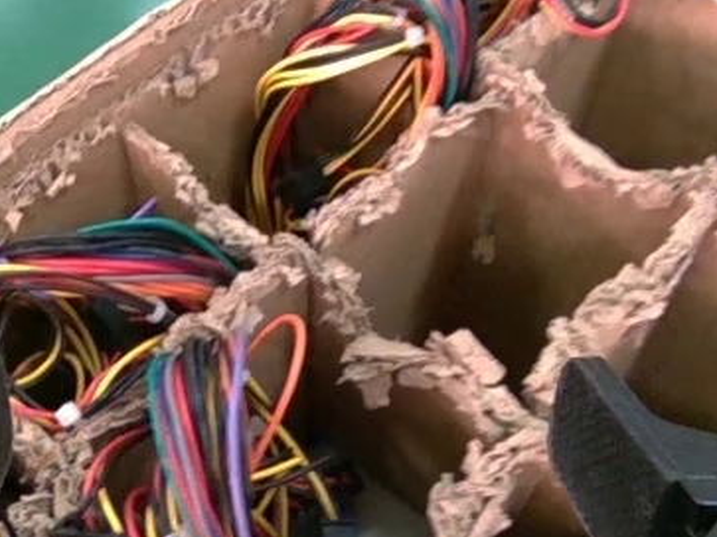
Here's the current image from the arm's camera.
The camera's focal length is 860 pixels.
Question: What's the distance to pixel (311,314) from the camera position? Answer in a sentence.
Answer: That's 0.267m.

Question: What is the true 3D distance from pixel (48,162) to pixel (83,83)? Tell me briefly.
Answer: About 0.029m.

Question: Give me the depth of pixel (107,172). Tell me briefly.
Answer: 0.283m, roughly.

